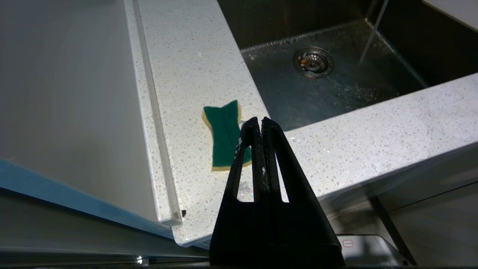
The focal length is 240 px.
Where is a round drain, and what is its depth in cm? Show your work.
Pixel: (312, 58)
Edge pixels: (293, 62), (333, 62)
Apparent span = 333 - 293 = 40 px
True span: about 11.7 cm
Distance from the camera = focal length * true span / apparent span = 240 * 11.7 / 40 = 70.2 cm
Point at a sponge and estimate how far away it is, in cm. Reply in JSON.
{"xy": [221, 118], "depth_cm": 35.0}
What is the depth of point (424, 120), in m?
0.35
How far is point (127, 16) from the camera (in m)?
0.44
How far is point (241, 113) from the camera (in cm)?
35.3
